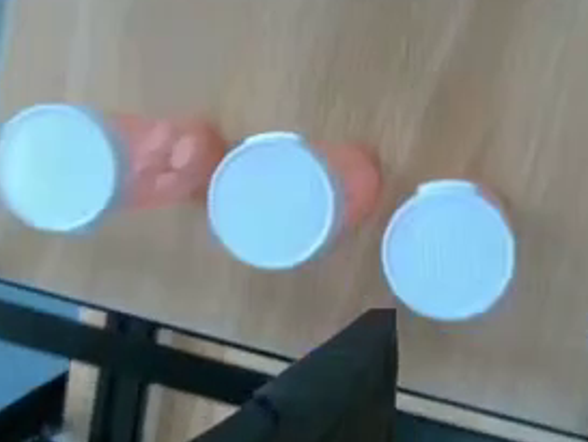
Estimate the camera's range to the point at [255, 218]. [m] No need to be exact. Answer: Roughly 0.15m.
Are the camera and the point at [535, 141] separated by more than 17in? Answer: nope
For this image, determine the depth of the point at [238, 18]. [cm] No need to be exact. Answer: The camera is 20cm from the point at [238, 18].
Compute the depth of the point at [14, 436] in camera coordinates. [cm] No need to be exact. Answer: Estimated at 41cm.
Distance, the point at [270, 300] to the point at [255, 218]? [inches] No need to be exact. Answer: Somewhere around 3in.
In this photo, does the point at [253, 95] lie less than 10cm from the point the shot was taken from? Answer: nope
